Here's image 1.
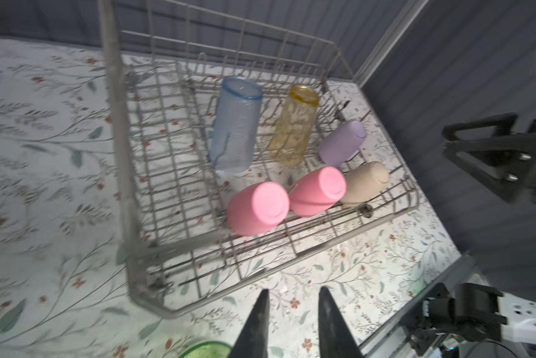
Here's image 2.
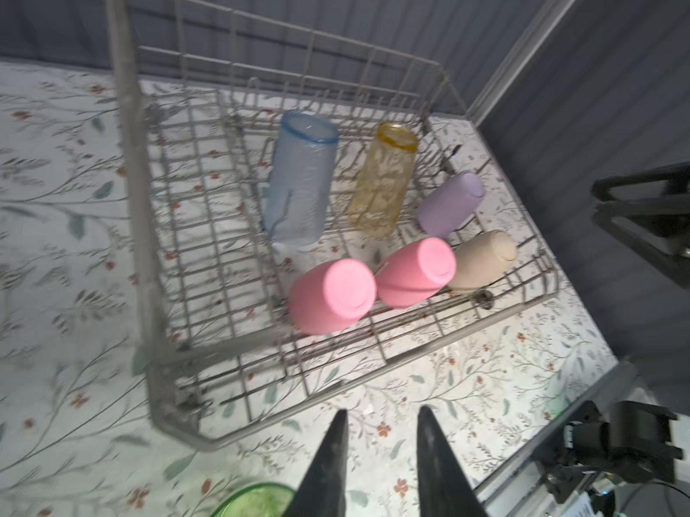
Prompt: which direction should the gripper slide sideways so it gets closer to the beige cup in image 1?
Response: right

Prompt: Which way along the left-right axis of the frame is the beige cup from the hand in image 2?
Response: right

